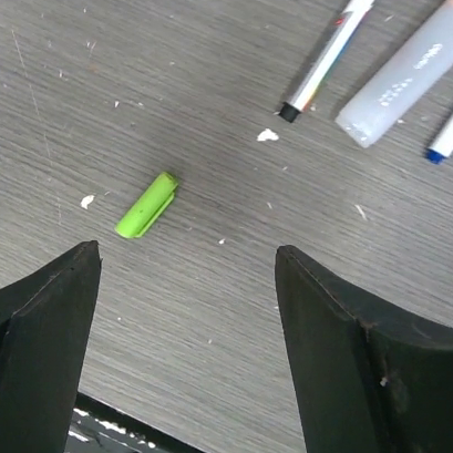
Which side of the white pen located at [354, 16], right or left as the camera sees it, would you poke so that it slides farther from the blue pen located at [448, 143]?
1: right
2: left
1
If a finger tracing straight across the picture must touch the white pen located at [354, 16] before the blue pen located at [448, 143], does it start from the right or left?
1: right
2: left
2
